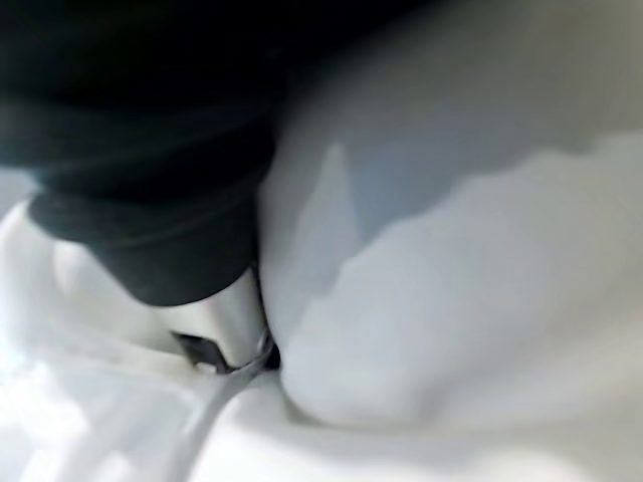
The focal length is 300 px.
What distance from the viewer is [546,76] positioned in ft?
0.31

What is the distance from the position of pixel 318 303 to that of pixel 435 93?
80 millimetres

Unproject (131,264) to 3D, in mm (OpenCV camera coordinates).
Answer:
(-53, 3, 88)

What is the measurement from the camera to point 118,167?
64mm

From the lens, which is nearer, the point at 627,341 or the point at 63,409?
the point at 627,341

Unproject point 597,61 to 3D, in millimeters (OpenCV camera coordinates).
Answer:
(85, -58, 89)

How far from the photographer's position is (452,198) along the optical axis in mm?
107

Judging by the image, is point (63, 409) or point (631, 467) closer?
point (631, 467)

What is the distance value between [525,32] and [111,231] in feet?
0.43

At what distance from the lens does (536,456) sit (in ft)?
0.28

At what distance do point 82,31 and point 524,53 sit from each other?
0.376 ft

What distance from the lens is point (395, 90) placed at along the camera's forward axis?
0.332 ft

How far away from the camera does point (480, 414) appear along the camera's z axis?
9.5 centimetres

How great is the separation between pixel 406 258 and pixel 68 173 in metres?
0.09

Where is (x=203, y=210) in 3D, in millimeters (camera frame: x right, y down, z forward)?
(-28, -11, 78)

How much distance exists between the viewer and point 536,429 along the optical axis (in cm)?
9.1

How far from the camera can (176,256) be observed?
0.09 meters

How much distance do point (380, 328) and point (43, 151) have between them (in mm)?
100

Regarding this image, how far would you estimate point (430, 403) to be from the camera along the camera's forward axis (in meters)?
0.10

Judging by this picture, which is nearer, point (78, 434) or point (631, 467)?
point (631, 467)

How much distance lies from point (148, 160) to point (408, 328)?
8.6 cm
